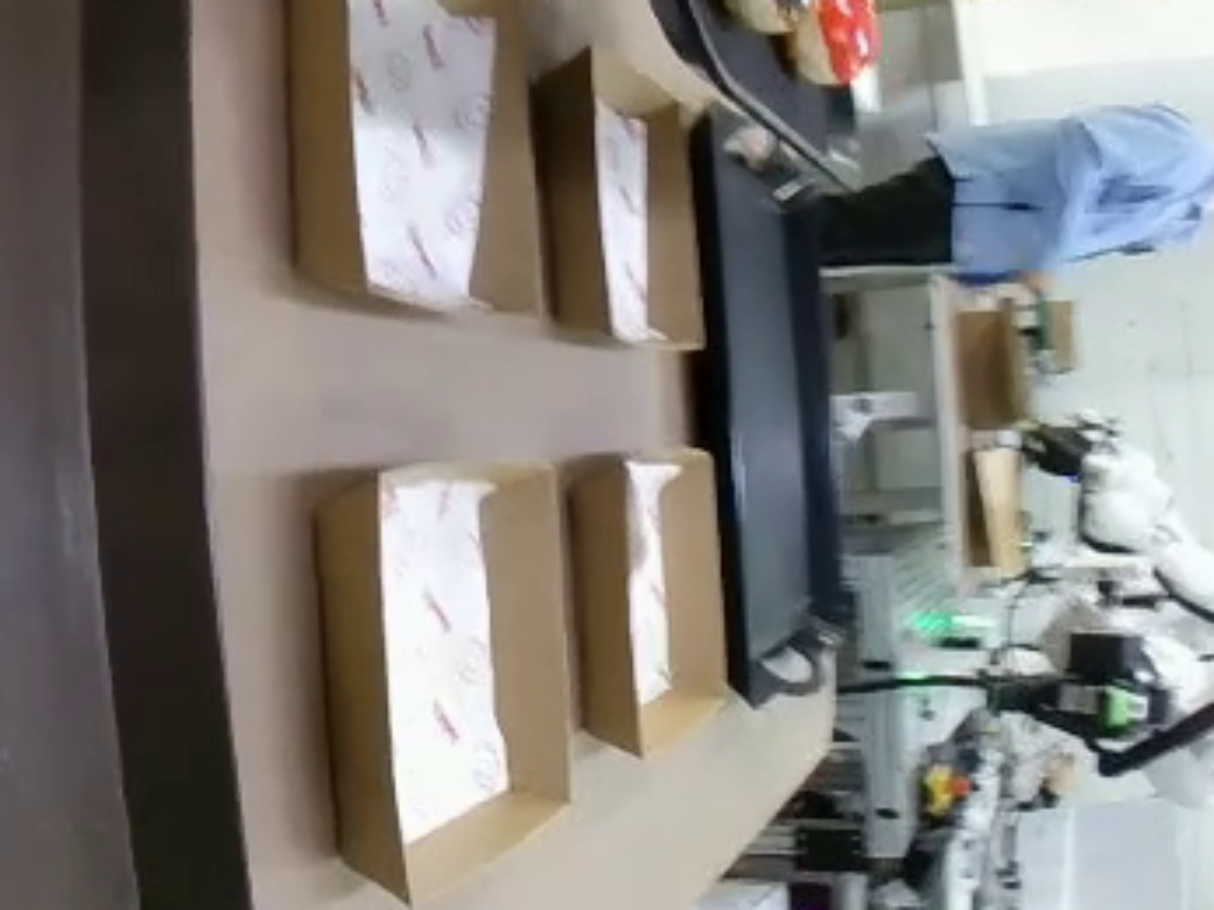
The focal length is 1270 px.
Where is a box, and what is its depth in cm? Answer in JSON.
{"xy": [390, 845], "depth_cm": 42.0}
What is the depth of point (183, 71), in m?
0.320
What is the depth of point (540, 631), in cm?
53.0
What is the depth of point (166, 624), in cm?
33.1
